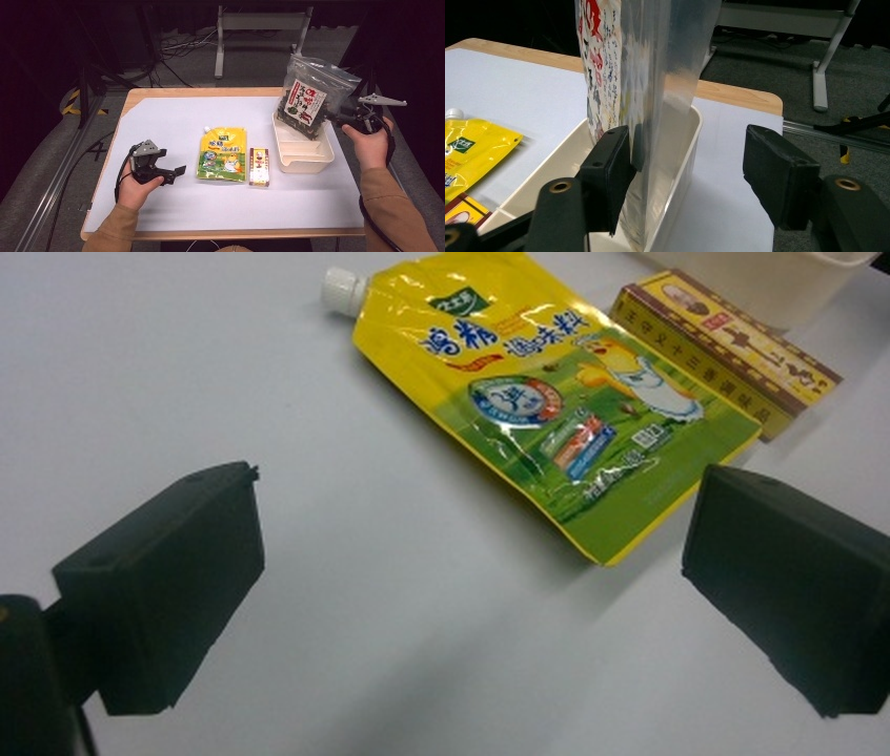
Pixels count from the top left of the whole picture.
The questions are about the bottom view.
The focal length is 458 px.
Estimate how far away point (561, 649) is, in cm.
15.9
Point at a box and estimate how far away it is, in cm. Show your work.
Pixel: (724, 347)
Edges: (621, 288), (803, 410)
Apparent size = √((803 - 621)² + (410 - 288)²) = 219 px
Actual size ≈ 11.9 cm
Distance = focal length × actual size / apparent size = 458 × 11.9 / 219 = 24.9 cm
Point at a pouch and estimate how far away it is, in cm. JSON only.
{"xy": [547, 400], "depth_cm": 20.2}
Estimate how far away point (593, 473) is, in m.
0.178
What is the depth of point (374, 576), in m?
0.164
